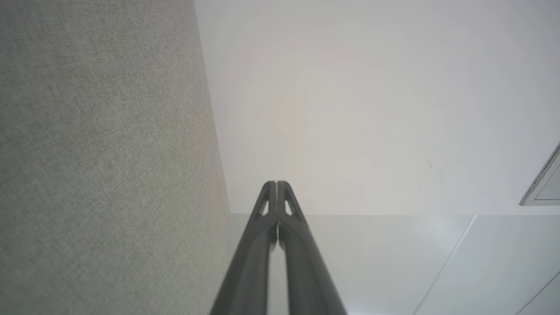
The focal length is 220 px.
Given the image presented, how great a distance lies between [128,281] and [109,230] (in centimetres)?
5.8

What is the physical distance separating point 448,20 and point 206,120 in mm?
534

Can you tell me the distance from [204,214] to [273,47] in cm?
41.2

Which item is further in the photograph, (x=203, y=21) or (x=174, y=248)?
(x=203, y=21)

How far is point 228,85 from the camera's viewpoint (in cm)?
59.3

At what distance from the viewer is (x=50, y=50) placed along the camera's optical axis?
120mm

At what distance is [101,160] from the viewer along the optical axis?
0.16 metres

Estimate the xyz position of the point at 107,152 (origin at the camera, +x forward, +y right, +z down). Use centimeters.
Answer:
(16.3, -13.2, 0.0)

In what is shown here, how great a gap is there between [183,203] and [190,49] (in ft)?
0.73

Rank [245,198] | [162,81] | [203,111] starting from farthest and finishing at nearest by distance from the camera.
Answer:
[245,198]
[203,111]
[162,81]

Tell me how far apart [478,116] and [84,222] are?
2.402 feet

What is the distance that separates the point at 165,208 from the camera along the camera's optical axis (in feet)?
0.79

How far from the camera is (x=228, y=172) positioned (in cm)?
72.8

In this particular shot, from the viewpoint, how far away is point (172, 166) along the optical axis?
10.02 inches

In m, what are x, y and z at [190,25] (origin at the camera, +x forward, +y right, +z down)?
(0.328, -0.137, -0.198)

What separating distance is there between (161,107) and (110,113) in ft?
0.23

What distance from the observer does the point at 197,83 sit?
341 millimetres

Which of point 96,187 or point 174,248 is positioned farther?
point 174,248

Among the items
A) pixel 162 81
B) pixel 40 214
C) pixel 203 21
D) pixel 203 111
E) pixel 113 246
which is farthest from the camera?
pixel 203 21

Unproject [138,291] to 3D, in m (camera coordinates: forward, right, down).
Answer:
(0.200, -0.134, 0.133)

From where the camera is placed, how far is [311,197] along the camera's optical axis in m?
0.72

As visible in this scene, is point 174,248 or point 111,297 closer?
point 111,297

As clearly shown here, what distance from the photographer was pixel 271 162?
68.8 cm
